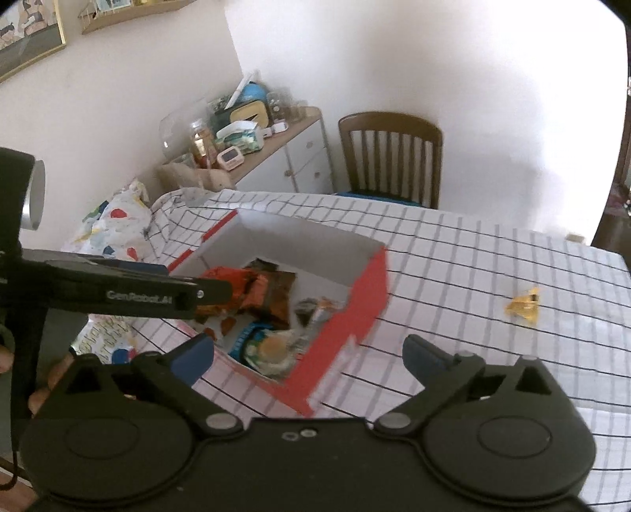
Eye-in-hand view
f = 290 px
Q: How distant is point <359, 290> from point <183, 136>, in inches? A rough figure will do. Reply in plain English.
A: From point <183, 136> to point <359, 290> it is 31 inches.
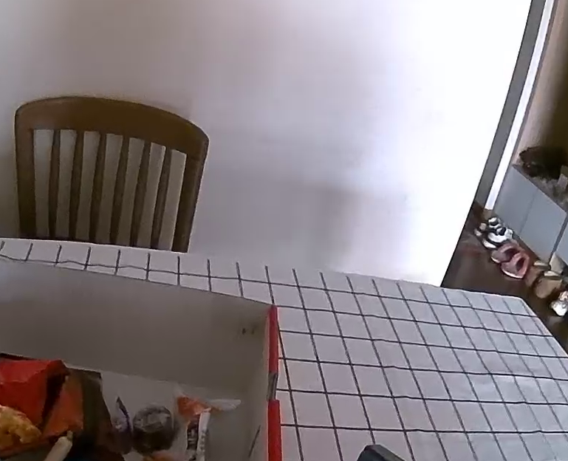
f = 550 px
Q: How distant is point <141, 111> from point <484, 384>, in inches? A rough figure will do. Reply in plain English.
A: From point <484, 384> to point <141, 111> it is 34 inches.
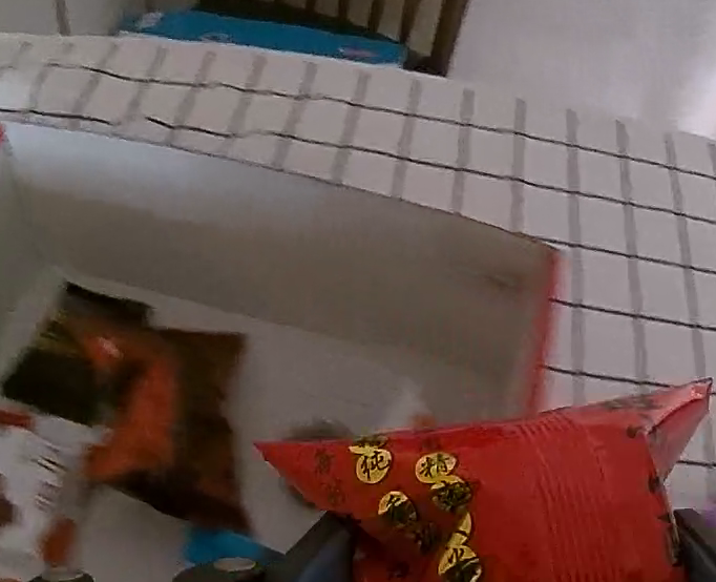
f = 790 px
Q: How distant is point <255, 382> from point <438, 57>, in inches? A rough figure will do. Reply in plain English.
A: From point <438, 57> to point <255, 382> it is 31 inches.
